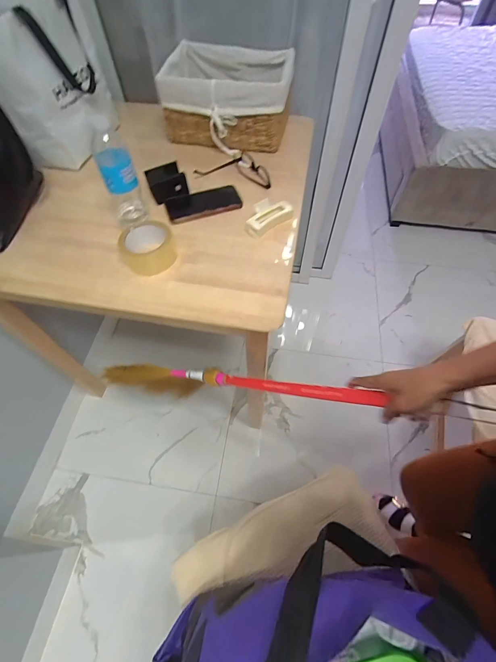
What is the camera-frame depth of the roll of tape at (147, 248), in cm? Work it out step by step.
Opposite edges: (119, 248), (175, 248)
True span across the line of sight: about 11.0 cm
Span in pixels = 175 - 119 = 56 px
Focal length: about 310 px
Distance = focal length * true span / span in pixels = 310 * 11.0 / 56 = 60.9 cm
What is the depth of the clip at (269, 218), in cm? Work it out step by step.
Opposite edges: (246, 231), (291, 205)
True span across the line of sight: about 11.2 cm
Span in pixels = sqrt((291 - 246)^2 + (231 - 205)^2) = 52 px
Distance = focal length * true span / span in pixels = 310 * 11.2 / 52 = 66.8 cm
